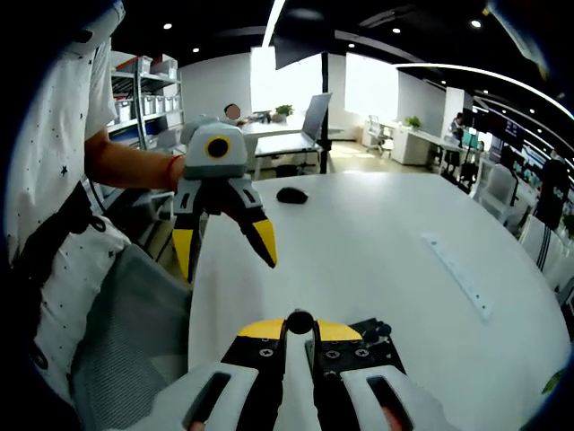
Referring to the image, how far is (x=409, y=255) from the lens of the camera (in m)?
0.400

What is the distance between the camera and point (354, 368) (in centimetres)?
5.7

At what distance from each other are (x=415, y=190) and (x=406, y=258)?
44.2 centimetres

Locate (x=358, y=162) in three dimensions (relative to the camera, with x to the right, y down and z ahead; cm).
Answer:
(114.9, -123.1, 322.2)

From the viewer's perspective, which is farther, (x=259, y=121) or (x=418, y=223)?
(x=259, y=121)

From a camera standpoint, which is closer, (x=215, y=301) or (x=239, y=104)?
(x=215, y=301)

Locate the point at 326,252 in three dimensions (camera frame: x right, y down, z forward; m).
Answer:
(0.069, 0.051, 0.417)

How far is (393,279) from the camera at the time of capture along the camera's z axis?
1.147 ft

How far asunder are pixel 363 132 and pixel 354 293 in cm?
473.6

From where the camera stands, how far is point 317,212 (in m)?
0.542

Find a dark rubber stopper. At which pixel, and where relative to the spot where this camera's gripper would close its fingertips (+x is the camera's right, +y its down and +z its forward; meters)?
(299, 321), offset (-0.002, -0.002, -0.011)

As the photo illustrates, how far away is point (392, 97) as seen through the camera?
3.690 metres

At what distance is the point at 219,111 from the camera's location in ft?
10.582

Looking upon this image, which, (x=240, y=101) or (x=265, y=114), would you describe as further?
(x=240, y=101)

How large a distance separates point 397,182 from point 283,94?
3.813 meters

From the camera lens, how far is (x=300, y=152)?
0.743 meters

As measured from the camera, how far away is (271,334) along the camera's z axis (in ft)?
0.270

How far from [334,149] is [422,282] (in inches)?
160.42
